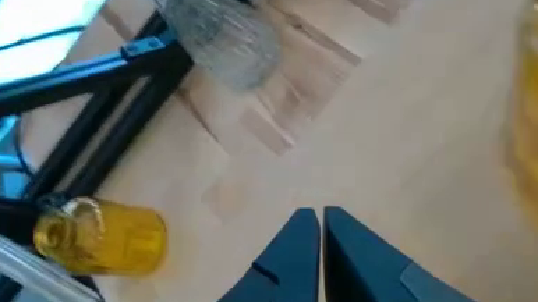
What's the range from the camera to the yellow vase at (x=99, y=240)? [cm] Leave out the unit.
35.4

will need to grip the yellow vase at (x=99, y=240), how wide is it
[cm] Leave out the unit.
5.9

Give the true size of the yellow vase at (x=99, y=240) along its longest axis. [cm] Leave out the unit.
10.6

